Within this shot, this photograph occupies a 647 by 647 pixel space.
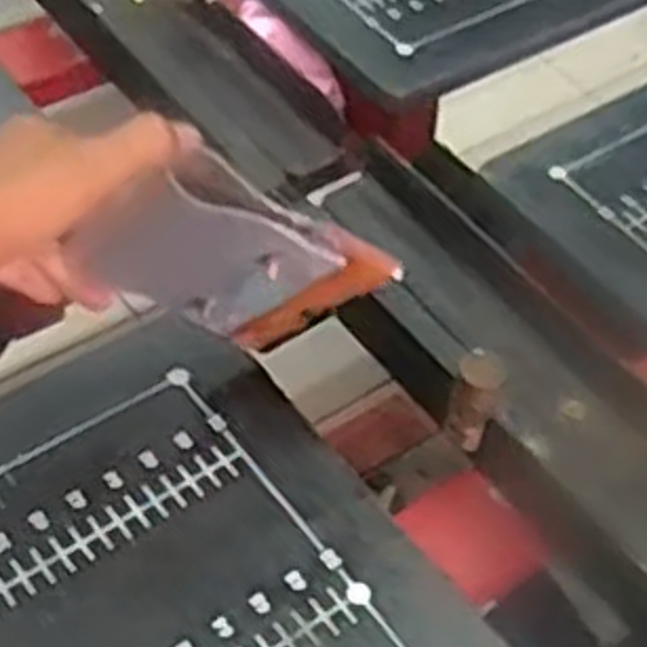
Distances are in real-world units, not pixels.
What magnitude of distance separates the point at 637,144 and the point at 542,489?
10.70 inches

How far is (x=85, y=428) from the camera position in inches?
25.54

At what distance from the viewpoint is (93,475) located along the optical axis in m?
0.629

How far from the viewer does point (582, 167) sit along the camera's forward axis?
77.2 cm

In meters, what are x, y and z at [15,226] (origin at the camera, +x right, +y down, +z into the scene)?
(-0.120, -0.038, 0.500)

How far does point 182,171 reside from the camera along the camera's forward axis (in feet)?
1.813

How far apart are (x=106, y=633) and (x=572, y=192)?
383 mm

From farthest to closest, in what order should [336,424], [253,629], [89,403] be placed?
[336,424], [89,403], [253,629]

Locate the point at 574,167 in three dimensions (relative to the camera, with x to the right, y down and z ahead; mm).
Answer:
(157, -98, 772)

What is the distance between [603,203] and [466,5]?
0.219 metres

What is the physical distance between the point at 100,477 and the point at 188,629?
0.097m

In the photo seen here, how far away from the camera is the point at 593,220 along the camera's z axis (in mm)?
752

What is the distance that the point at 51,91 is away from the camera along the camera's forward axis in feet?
2.807

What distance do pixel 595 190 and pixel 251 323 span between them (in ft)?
0.824

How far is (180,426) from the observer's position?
64.7 cm

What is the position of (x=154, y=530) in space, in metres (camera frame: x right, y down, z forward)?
(-0.081, 0.099, 0.611)

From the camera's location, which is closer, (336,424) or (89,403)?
(89,403)

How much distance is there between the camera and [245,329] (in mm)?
646

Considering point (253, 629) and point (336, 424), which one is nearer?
point (253, 629)

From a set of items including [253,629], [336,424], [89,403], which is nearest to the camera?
[253,629]

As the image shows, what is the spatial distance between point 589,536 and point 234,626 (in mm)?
182

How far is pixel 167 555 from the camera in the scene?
0.602m
